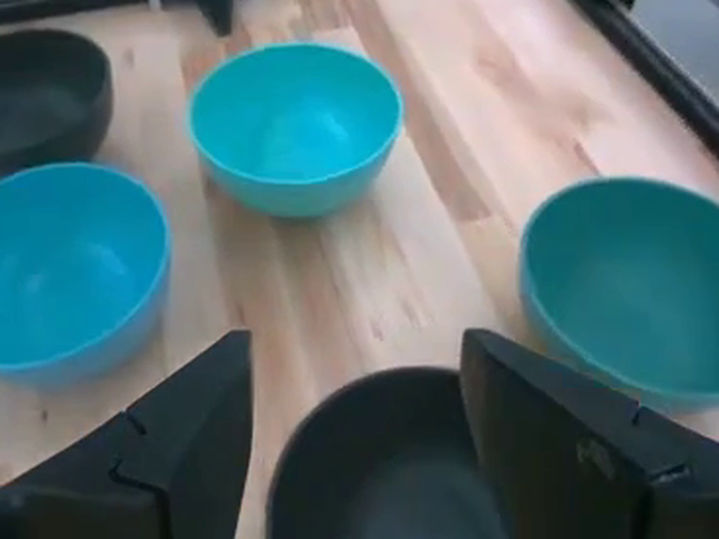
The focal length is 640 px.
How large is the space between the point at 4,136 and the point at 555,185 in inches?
17.29

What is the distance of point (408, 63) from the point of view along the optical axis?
1.943ft

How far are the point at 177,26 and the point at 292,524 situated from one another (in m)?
0.512

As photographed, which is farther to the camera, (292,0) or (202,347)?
(292,0)

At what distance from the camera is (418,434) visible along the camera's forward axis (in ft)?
1.097

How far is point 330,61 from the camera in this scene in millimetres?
483

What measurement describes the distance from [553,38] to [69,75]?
0.447 m

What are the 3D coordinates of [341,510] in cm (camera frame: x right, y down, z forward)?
(-1.0, 11.9, 32.0)

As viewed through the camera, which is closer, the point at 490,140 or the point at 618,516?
the point at 618,516

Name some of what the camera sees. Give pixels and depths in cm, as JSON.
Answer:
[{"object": "teal-green bowl", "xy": [663, 287], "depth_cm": 42.5}]

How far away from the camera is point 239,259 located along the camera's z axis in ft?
1.472

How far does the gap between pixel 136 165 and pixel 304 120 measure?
0.142 m

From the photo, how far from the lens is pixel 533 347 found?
1.370 ft

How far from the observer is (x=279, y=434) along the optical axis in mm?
375

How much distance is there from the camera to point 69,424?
0.370m

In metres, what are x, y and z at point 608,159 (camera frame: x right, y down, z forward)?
(0.197, -0.088, 0.523)

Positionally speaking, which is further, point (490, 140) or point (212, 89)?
point (490, 140)

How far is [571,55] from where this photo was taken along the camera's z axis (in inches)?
23.88
